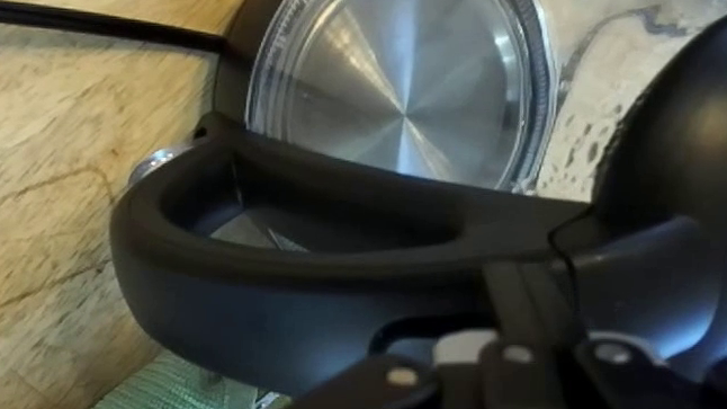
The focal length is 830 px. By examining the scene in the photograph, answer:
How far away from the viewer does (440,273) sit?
17.4 cm

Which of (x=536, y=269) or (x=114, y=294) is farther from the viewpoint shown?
(x=114, y=294)

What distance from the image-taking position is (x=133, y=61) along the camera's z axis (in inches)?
12.70

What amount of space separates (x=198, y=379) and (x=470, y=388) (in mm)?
216

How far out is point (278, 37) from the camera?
0.290 meters

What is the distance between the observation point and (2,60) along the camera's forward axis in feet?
0.969

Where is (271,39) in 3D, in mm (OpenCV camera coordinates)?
(-32, -57, 289)

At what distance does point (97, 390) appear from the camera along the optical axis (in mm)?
353

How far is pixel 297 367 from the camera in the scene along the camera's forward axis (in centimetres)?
19.3

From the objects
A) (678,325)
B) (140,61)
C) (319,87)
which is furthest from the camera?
(140,61)

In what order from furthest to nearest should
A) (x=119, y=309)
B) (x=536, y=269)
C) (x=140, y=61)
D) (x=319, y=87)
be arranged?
(x=119, y=309), (x=140, y=61), (x=319, y=87), (x=536, y=269)

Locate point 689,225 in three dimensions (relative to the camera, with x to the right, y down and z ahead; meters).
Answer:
(0.073, 0.005, 0.184)

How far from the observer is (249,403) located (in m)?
0.334

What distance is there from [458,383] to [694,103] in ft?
0.330

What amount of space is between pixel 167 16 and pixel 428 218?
0.548 ft

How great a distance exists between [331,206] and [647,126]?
89 mm

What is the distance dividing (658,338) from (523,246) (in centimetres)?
3.5

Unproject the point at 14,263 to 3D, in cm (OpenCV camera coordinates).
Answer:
(-13.4, 2.3, 31.8)

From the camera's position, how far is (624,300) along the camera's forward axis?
0.174 metres

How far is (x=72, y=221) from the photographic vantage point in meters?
0.326

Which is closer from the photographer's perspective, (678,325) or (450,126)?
(678,325)

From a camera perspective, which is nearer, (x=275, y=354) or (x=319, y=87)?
(x=275, y=354)

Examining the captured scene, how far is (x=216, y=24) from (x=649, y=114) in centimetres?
20.1
